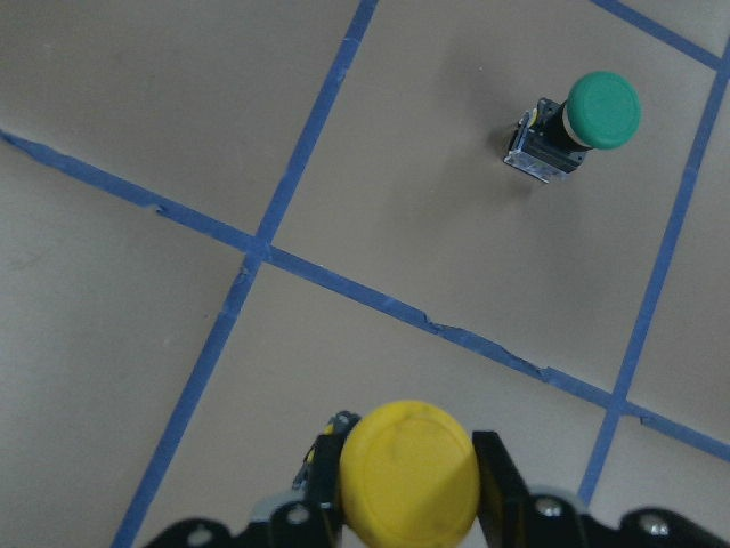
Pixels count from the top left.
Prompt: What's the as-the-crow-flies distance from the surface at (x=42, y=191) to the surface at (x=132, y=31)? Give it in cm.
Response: 10.0 cm

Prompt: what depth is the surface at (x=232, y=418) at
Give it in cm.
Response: 28.9 cm

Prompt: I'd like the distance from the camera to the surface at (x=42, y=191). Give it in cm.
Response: 27.9 cm

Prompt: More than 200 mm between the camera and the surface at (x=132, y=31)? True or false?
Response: true

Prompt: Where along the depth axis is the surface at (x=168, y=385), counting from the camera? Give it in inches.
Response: 11.2 in

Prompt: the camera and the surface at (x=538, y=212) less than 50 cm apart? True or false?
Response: true

